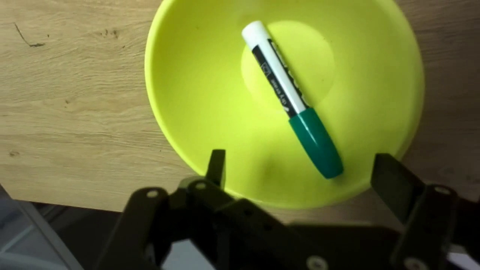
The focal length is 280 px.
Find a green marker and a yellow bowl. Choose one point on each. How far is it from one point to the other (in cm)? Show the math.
Green marker: at (291, 97), depth ≈ 21.4 cm
Yellow bowl: at (187, 93), depth ≈ 21.8 cm
Gap across the image ≈ 8.2 cm
Depth gap = 21.8 - 21.4 = 0.4 cm
Distance = √(gap across the image² + depth gap²) = √(8.2² + 0.4²) = 8.2 cm
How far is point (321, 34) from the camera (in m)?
0.204
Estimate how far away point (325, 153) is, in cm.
20.1
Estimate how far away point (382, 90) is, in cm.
17.0
